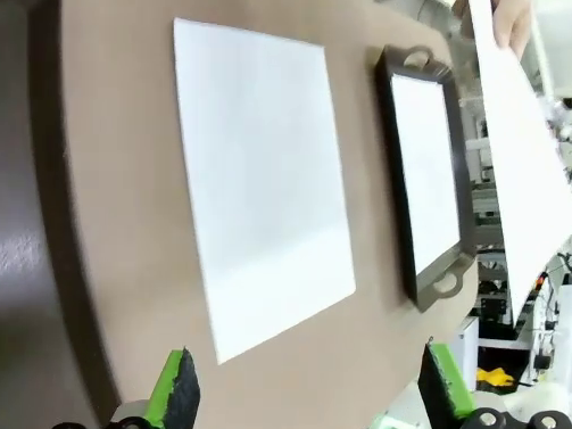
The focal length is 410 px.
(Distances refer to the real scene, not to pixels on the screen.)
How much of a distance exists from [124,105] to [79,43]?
0.197ft

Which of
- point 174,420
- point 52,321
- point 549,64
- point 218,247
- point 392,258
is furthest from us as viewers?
point 549,64

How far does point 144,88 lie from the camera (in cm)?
29.9

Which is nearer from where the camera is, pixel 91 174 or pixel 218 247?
pixel 91 174

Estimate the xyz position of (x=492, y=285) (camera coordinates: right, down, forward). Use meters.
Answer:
(1.261, 0.423, 2.269)

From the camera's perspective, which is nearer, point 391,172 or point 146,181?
point 146,181

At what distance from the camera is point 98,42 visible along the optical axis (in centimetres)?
26.9

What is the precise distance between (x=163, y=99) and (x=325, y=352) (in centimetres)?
31.7

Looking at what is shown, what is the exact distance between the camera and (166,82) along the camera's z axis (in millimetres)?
313

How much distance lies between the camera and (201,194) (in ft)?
1.103

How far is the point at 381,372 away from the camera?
0.536 m

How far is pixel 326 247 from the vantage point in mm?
455

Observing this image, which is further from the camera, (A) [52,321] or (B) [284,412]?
(B) [284,412]

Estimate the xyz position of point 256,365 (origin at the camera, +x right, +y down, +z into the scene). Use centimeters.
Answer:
(-2.9, 14.3, 37.1)

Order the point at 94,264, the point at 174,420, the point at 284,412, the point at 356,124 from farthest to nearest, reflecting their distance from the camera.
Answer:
the point at 356,124, the point at 284,412, the point at 94,264, the point at 174,420

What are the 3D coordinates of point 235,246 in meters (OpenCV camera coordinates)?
(-0.044, 0.028, 0.360)

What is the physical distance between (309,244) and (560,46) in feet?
14.495

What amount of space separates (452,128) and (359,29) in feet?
0.982

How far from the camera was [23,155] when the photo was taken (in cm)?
22.6

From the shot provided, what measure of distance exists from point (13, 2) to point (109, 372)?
25.9 centimetres

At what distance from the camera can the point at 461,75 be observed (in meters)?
3.298

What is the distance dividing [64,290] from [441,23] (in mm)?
3674

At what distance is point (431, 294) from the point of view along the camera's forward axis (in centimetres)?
61.4
